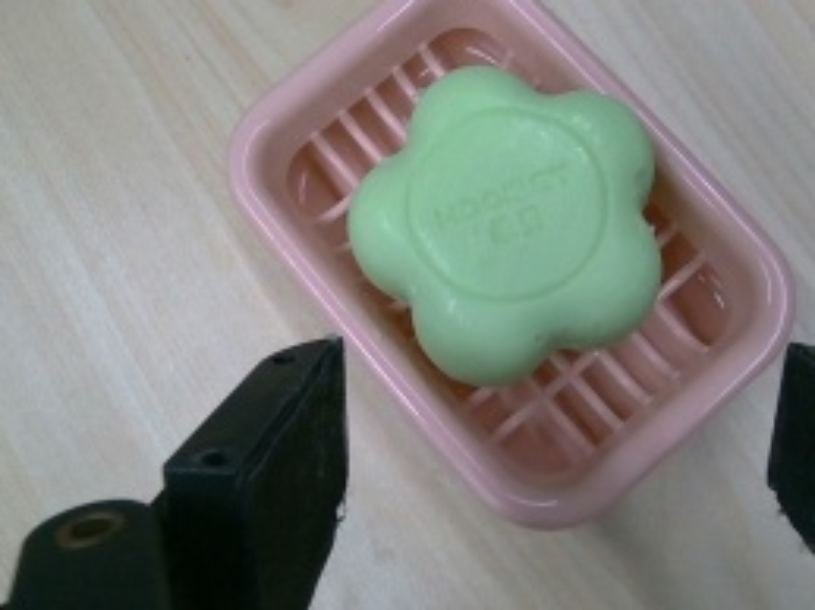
The pink soap dish at (552, 441) or the pale green flower-shaped soap at (501, 231), which one's closer?
the pale green flower-shaped soap
Grasp planning: width of the pale green flower-shaped soap at (501, 231)? Give it in centimeters. No need to be exact.
~6 cm
